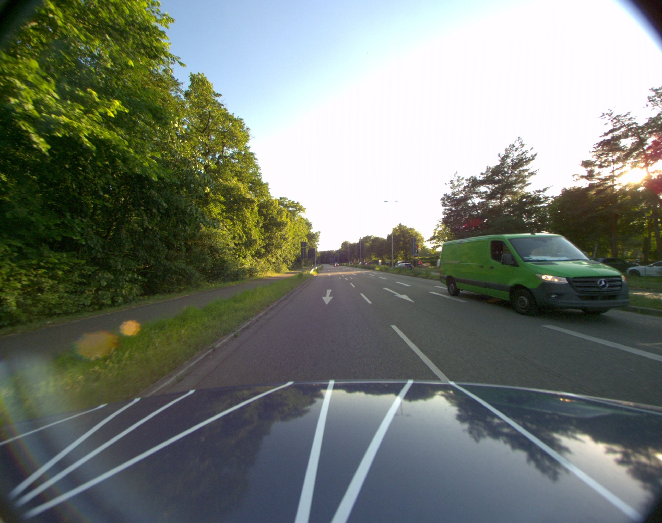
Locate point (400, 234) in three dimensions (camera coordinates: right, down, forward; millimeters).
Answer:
(20448, -8773, 69653)

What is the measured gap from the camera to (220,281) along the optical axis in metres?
16.6

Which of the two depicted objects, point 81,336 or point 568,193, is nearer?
point 81,336

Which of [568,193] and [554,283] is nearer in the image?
[554,283]

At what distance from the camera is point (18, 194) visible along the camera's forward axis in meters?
5.41

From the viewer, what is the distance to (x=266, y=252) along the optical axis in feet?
91.4

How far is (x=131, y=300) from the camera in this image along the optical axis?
27.4 feet

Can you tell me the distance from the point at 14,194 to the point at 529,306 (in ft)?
41.9

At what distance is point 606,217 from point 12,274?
5415cm

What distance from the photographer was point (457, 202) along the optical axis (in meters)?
28.3

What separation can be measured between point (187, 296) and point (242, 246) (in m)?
8.58

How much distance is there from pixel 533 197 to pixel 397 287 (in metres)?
23.8

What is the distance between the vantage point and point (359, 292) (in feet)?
42.3

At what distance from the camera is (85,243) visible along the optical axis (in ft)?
22.6

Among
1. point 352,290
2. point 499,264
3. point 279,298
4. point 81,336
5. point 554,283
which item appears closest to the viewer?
point 81,336

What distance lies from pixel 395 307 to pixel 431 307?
1.21 metres

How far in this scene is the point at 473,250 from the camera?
8.30m

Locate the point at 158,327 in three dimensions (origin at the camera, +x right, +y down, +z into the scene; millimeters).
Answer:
(-4266, 1541, 5697)

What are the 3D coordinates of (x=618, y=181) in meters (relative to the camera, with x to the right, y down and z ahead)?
(34.94, -10.09, 28.40)

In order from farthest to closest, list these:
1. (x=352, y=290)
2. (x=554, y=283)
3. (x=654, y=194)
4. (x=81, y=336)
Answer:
(x=654, y=194)
(x=352, y=290)
(x=554, y=283)
(x=81, y=336)

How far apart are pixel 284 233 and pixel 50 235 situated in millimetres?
23173

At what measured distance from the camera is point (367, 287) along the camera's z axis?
15.0 meters

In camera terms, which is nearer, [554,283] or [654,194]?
[554,283]
